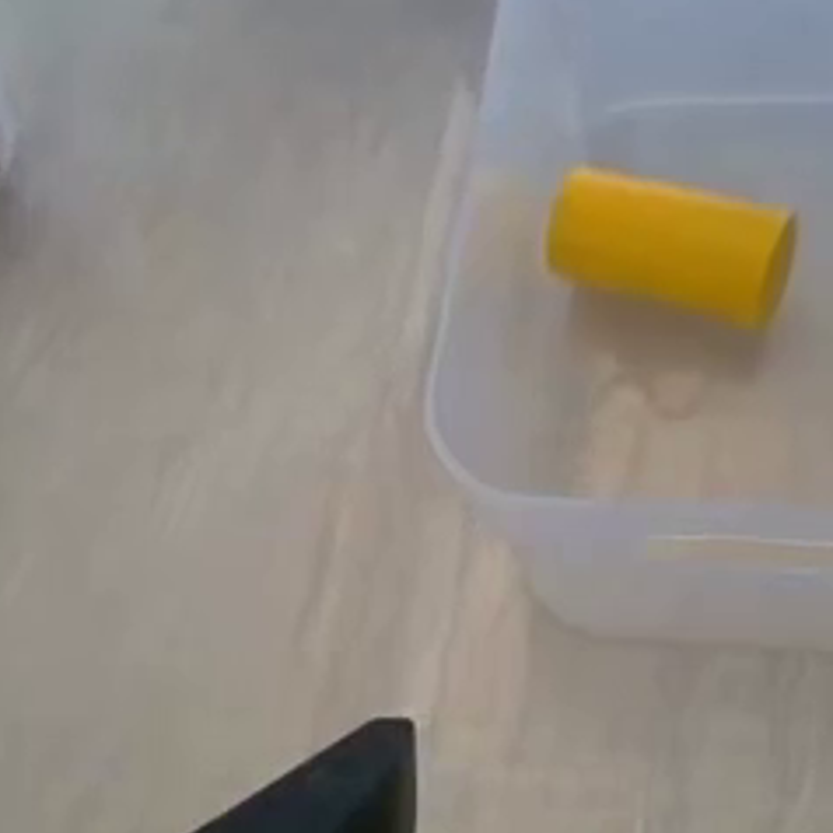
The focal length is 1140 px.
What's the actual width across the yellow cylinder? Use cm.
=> About 3.0 centimetres.
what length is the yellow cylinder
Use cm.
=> About 6.4 centimetres.
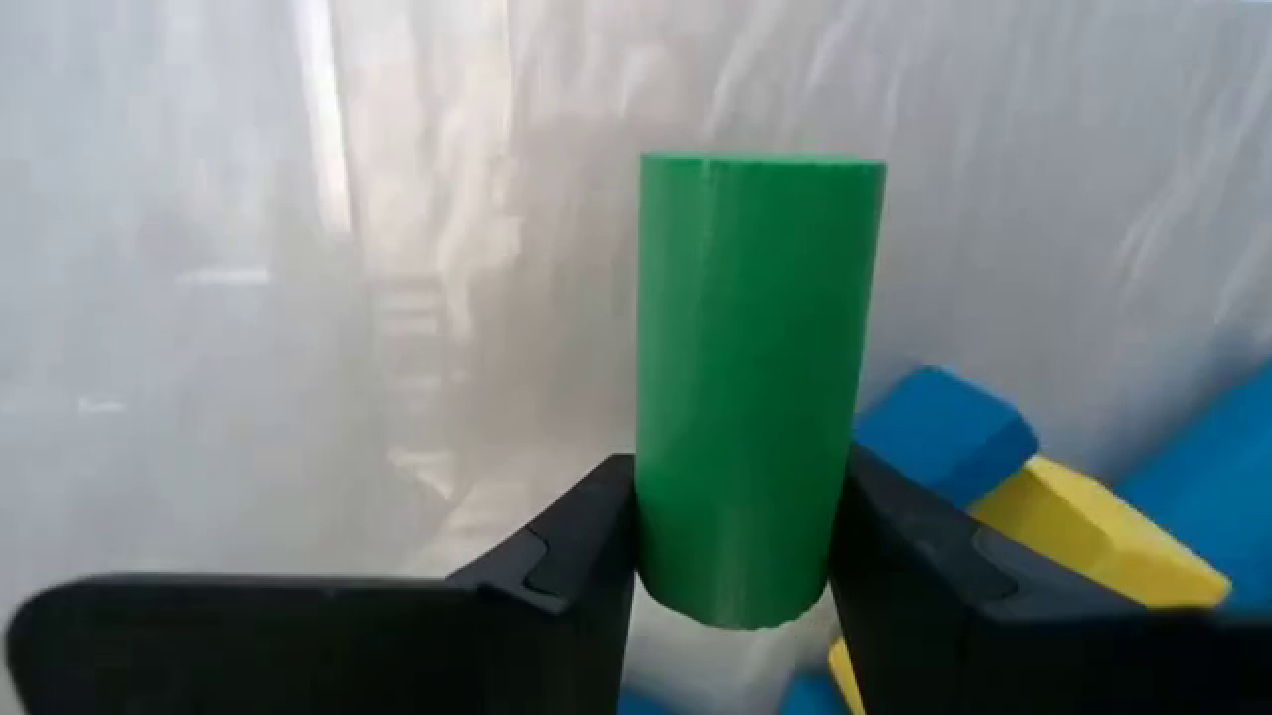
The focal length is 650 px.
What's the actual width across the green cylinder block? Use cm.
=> About 2.7 centimetres.
